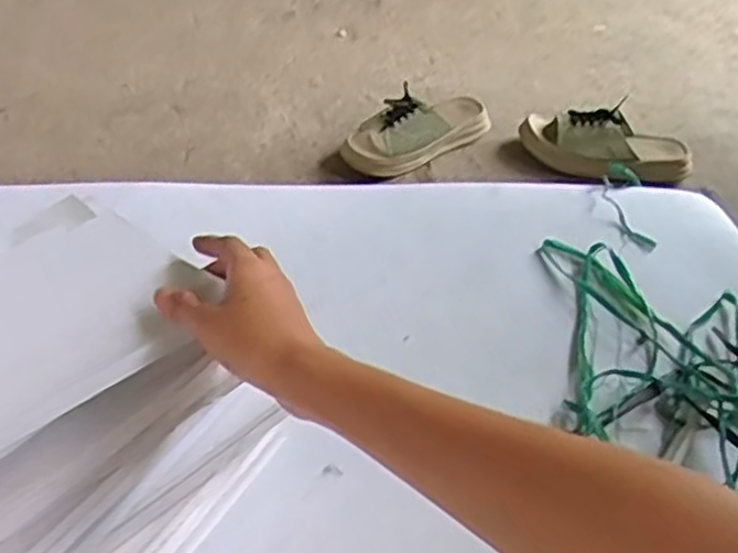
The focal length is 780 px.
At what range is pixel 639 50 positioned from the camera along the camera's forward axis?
1489mm

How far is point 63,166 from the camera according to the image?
1084mm

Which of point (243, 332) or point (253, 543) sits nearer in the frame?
point (243, 332)

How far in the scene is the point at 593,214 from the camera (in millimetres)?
918

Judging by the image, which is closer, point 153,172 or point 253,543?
point 253,543

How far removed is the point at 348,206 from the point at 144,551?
1.526 feet

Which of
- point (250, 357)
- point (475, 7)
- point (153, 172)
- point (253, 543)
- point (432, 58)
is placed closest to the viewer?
point (250, 357)

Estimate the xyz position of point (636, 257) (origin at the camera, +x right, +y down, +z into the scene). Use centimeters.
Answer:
(29.4, -2.1, 86.4)

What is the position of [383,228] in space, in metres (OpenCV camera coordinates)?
(0.017, -0.053, 0.874)

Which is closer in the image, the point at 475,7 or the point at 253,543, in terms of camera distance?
the point at 253,543

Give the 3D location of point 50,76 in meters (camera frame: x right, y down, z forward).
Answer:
(-0.510, -0.320, 1.255)

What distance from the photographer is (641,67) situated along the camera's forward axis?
4.859 feet

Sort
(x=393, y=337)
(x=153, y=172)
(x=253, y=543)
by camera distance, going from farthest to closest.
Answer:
(x=153, y=172) → (x=393, y=337) → (x=253, y=543)

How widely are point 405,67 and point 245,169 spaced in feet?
1.27

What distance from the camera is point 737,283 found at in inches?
33.62

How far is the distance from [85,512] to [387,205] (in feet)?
1.74

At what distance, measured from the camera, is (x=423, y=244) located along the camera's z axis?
86.1 cm

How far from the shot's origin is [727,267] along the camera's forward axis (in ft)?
2.87

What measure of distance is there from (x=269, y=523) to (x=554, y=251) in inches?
16.90

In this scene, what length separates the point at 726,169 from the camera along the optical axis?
3.890 ft

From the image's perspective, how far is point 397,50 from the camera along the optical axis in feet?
4.55

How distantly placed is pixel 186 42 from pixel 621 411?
1016mm

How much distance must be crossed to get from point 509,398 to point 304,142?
1.910ft
